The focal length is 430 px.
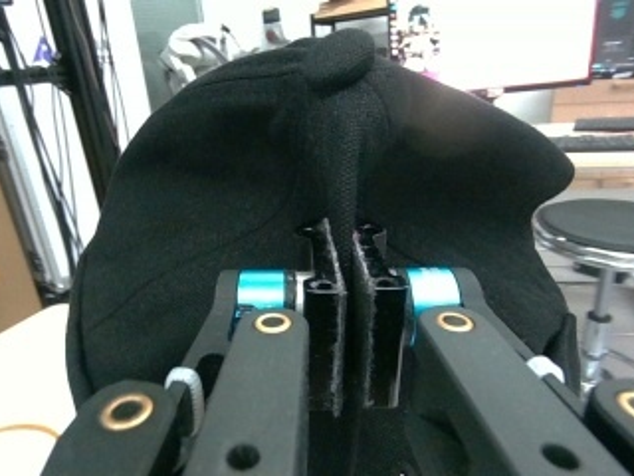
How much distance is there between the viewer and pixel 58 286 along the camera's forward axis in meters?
1.792

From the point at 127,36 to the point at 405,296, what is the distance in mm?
2613

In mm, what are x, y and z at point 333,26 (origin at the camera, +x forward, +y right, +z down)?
(3111, 119, -1526)

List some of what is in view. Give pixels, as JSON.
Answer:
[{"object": "cap", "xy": [308, 169]}]

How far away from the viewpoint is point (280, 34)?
3.219 m

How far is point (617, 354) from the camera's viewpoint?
1267 mm

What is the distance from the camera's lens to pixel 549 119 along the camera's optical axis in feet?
7.157

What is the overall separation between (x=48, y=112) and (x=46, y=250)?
0.808 m

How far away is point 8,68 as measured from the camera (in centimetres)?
104.6

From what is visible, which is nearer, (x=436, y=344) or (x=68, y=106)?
(x=436, y=344)

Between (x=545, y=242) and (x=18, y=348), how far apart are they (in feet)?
3.242

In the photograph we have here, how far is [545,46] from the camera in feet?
4.593

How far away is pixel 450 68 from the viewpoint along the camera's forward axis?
1502 millimetres

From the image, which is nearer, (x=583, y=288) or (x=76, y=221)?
(x=76, y=221)

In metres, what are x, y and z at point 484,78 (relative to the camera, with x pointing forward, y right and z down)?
(1.484, 0.563, -0.540)

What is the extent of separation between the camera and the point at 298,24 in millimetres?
3162

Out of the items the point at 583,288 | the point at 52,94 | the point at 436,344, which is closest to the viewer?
the point at 436,344

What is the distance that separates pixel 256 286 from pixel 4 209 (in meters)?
1.996
